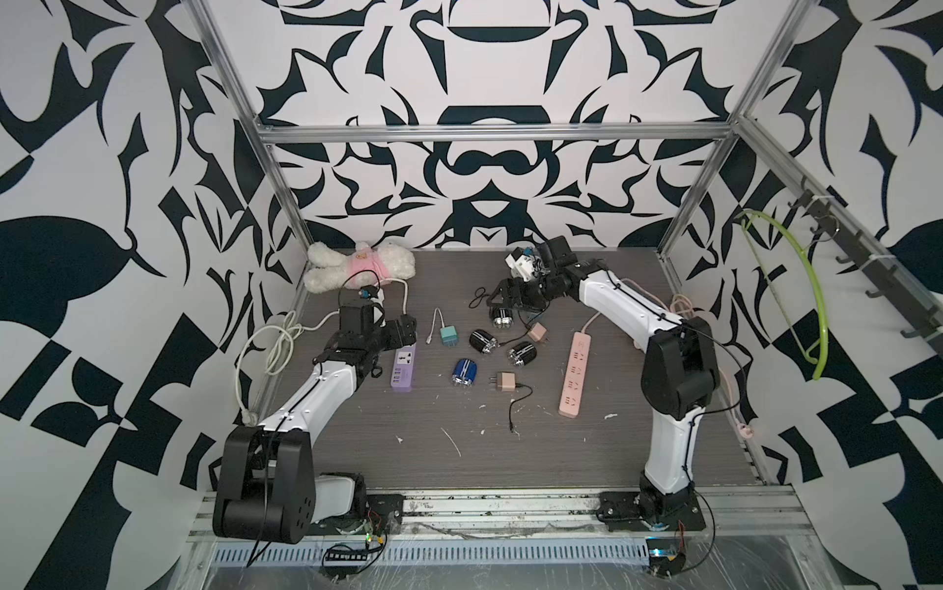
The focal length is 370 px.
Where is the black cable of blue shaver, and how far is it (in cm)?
(518, 384), 92.1 cm
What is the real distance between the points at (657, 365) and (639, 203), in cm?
75.5
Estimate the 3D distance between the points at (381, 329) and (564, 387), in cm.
45.7
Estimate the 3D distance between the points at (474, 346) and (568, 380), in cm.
25.2
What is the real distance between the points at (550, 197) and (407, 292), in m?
0.511
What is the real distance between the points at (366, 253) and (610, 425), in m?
0.795
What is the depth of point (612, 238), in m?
1.238
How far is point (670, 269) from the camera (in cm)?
124.2
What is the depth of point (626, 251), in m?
1.246
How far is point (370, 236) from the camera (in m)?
1.219
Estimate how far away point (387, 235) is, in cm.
121.9
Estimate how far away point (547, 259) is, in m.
0.774
